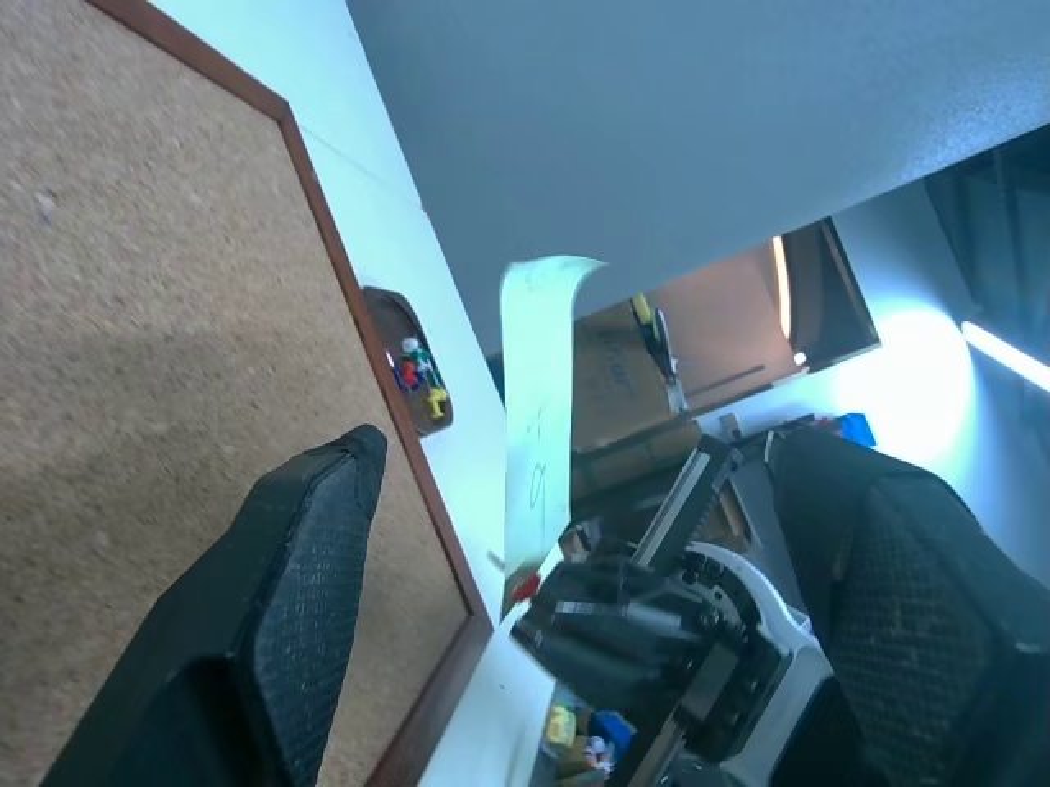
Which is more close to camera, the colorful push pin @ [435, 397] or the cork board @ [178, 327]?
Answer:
The cork board.
